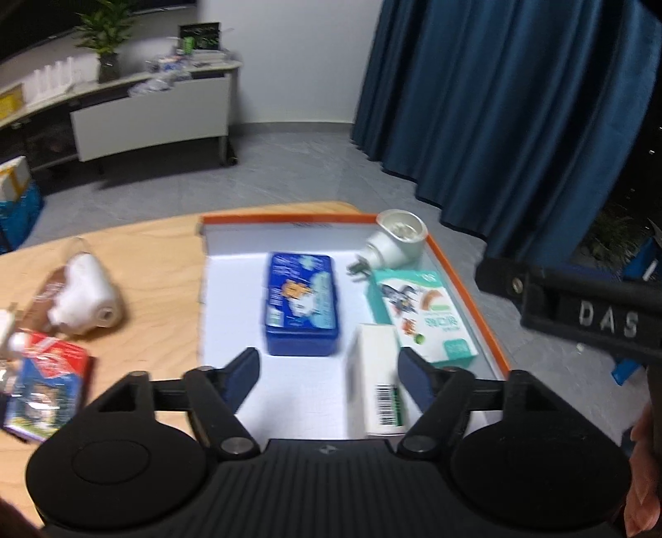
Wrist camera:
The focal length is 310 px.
How much distance lies between the spot at (240, 141) and the spot at (438, 120), point to point? (in mm)
Answer: 965 mm
Say the depth of the spot at (449, 515). (in mm)
Answer: 38 mm
Estimate the camera's range to the spot at (557, 129). (in mm)
Answer: 643 mm
How far back from the lens is the spot at (240, 141)? (in mm)
Answer: 1416 mm
Relative to the camera, is the spot at (334, 105) nearer than the spot at (438, 120)? Yes or no?
Answer: No
The spot at (334, 105) and the spot at (449, 515): distance? (in mm)
Answer: 1814 mm
